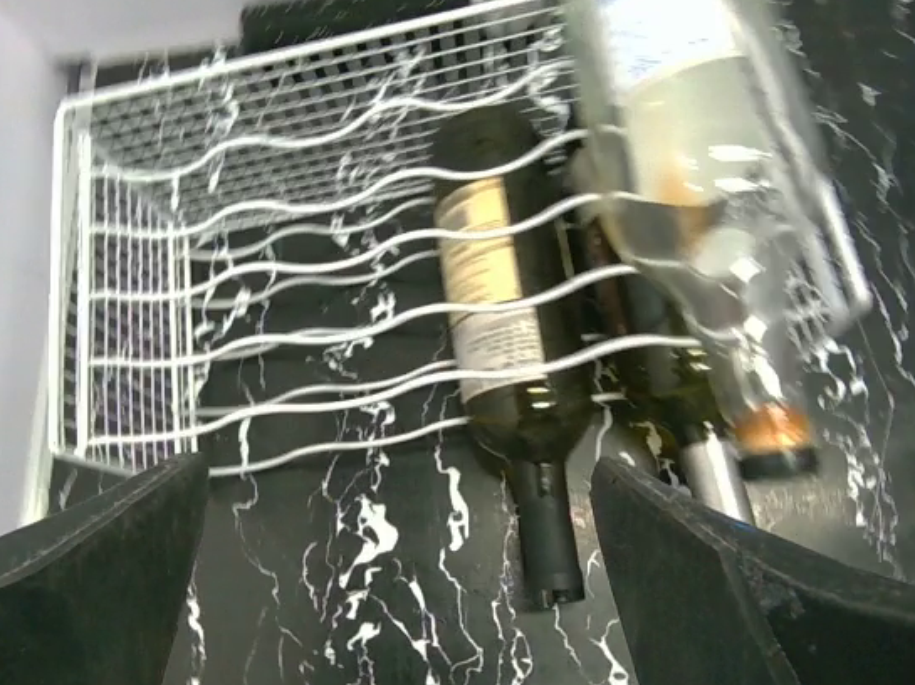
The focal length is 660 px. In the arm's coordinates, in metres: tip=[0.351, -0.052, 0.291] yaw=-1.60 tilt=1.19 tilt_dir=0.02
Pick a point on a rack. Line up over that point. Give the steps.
Rack: at (187, 170)
Going straight down, the gripper lands at: (457, 559)
Gap right in the picture ≈ -0.203 m
Gap up in the picture ≈ 0.294 m
Picture right, in the arm's axes = (cos(yaw), sin(yaw)) = (cos(-1.60), sin(-1.60)) = (-0.029, -1.000)
Picture up, in the arm's axes = (-sin(yaw), cos(yaw)) = (1.000, -0.029)
Move = gap right × picture right + gap up × picture up = -0.203 × (-0.029, -1.000) + 0.294 × (1.000, -0.029) = (0.300, 0.194) m
Goal = tip + move = (0.351, -0.052) + (0.300, 0.194) = (0.651, 0.142) m
Length of the move = √(0.300² + 0.194²) = 0.357 m
Lined up before the move (within 0.02 m)? 0.357 ≥ 0.02, so no
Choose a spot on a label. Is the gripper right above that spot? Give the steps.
Label: at (664, 27)
Going straight down, the gripper lands at: (457, 559)
Gap right in the picture ≈ 0.098 m
Gap up in the picture ≈ 0.197 m
Picture right, in the arm's axes = (cos(yaw), sin(yaw)) = (cos(-1.60), sin(-1.60)) = (-0.029, -1.000)
Picture up, in the arm's axes = (-sin(yaw), cos(yaw)) = (1.000, -0.029)
Move = gap right × picture right + gap up × picture up = 0.098 × (-0.029, -1.000) + 0.197 × (1.000, -0.029) = (0.194, -0.104) m
Goal = tip + move = (0.351, -0.052) + (0.194, -0.104) = (0.545, -0.156) m
Length of the move = √(0.194² + (-0.104)²) = 0.220 m
Lined up (within 0.02 m)? 0.220 ≥ 0.02, so no
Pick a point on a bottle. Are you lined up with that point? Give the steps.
Bottle: at (529, 420)
Going straight down, the gripper lands at: (457, 559)
Gap right in the picture ≈ 0.044 m
Gap up in the picture ≈ 0.070 m
Picture right, in the arm's axes = (cos(yaw), sin(yaw)) = (cos(-1.60), sin(-1.60)) = (-0.029, -1.000)
Picture up, in the arm's axes = (-sin(yaw), cos(yaw)) = (1.000, -0.029)
Move = gap right × picture right + gap up × picture up = 0.044 × (-0.029, -1.000) + 0.070 × (1.000, -0.029) = (0.069, -0.046) m
Goal = tip + move = (0.351, -0.052) + (0.069, -0.046) = (0.420, -0.098) m
Length of the move = √(0.069² + (-0.046)²) = 0.083 m
Lined up (within 0.02 m)? 0.083 ≥ 0.02, so no
